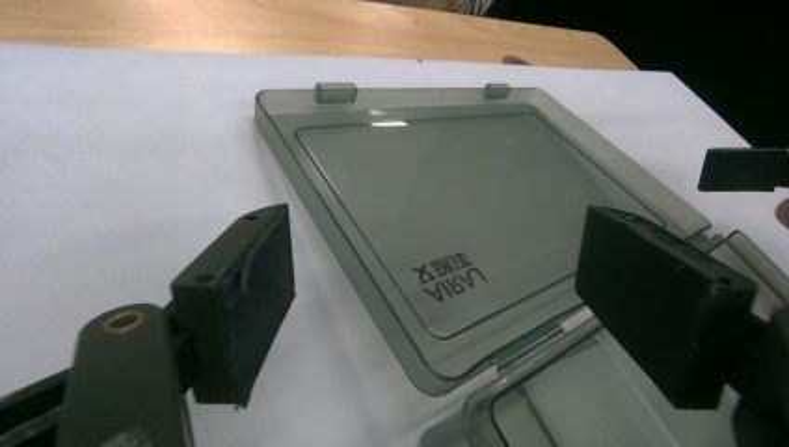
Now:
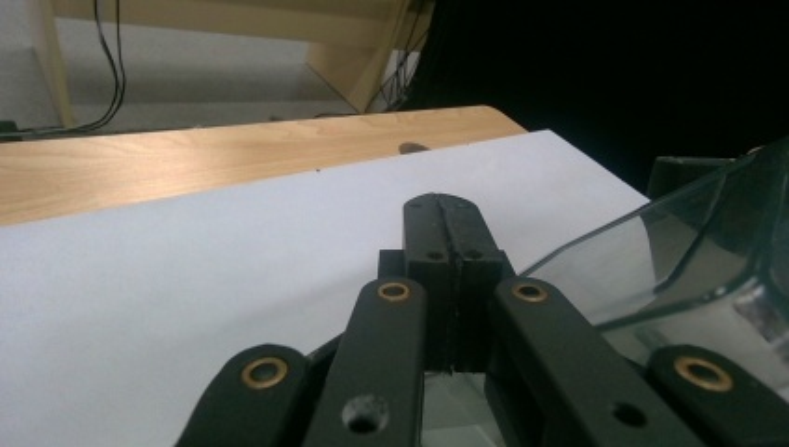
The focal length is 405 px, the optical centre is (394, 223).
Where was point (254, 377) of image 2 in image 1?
on the gripper
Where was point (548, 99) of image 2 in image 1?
[648, 47]
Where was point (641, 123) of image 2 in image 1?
[759, 90]
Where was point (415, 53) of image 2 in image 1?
out of view
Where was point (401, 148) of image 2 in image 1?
[504, 59]
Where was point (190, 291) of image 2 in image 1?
[267, 171]
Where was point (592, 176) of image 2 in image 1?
[720, 134]
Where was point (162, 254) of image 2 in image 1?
[235, 119]
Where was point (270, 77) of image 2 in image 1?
out of view
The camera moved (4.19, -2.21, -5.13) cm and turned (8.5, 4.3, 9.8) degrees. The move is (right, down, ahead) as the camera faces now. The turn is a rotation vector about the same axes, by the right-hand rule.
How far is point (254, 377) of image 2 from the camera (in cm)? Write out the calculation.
Match in image 1: it moves with the camera, so can't triangulate
Estimated depth ≈ 5.8 cm
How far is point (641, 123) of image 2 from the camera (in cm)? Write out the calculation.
Match in image 1: (759, 90)
Lens distortion: small
With the camera's turn undone = (759, 90) rotated by (-8.5, -4.3, -9.8) degrees = (673, 108)
Disparity in x = 673 − 641 = 32 px
Pixels from centre = 673 − 394 = 279 px
Depth = (focal length × move right − pixels from centre × move ahead) / disparity = (405 × 4.19 − 279 × (-5.13)) / 32 = (1696.95 − (-1431.27)) / 32 = 3128.22 / 32 = 97.8 cm
